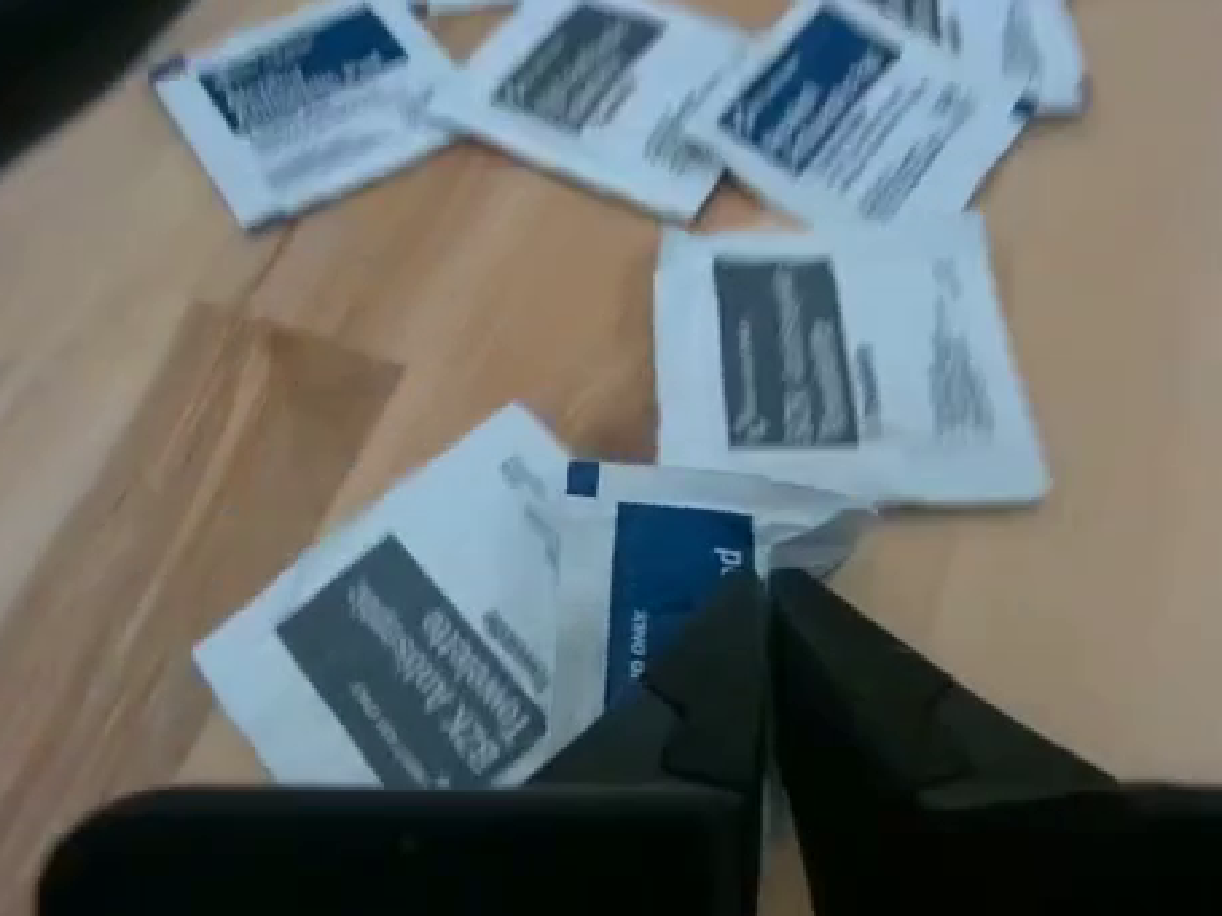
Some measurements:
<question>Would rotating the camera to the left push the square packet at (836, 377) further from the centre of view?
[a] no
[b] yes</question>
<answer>[b]</answer>
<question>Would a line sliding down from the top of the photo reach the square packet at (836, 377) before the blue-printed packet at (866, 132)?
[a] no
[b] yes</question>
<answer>[a]</answer>
